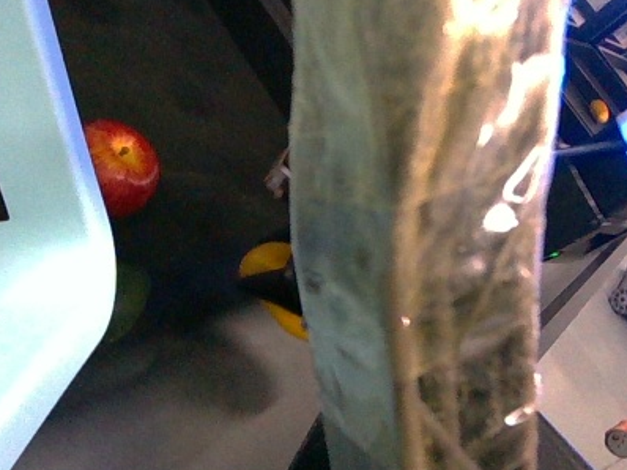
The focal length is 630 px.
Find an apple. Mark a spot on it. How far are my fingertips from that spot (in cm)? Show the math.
Where the fingertips would meet: at (410, 361), depth ≈ 10.2 cm
Apple: at (122, 164), depth ≈ 49.9 cm
Ahead = object depth − fingertip depth = 49.9 − 10.2 = 39.7 cm
Right of the fingertips ≈ -18.8 cm
Down from the fingertips ≈ -8.4 cm
Total distance = √(ahead² + right² + down²) = √(39.7² + (-18.8)² + (-8.4)²) = 44.7 cm
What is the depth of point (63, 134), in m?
0.203
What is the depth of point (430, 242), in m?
0.054
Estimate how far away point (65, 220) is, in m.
0.213
